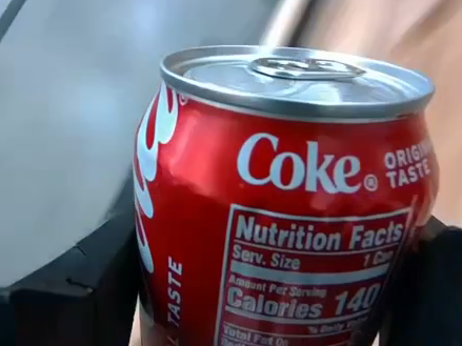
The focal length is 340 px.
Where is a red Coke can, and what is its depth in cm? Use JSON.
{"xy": [288, 209], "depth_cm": 5.9}
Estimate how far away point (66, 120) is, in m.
1.30
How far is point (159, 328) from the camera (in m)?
0.08
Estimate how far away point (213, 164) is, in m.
0.06
